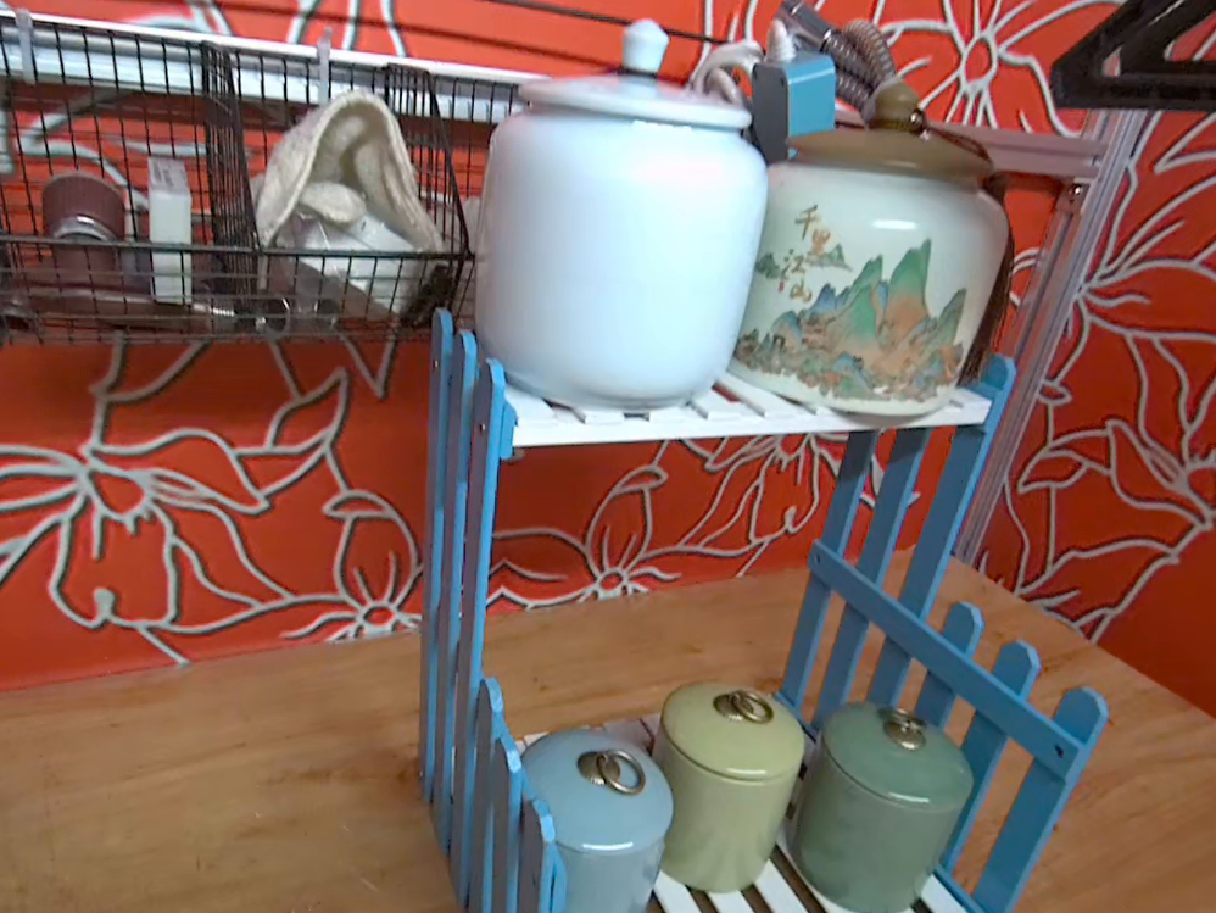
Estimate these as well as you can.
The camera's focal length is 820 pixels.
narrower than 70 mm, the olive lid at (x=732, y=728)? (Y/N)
Y.
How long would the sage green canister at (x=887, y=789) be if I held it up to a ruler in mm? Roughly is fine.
Approximately 109 mm.
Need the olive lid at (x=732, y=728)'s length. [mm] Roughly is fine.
Approximately 78 mm.
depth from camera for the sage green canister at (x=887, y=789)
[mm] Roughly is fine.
Approximately 437 mm.
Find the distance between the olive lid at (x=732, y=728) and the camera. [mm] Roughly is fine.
Approximately 451 mm.
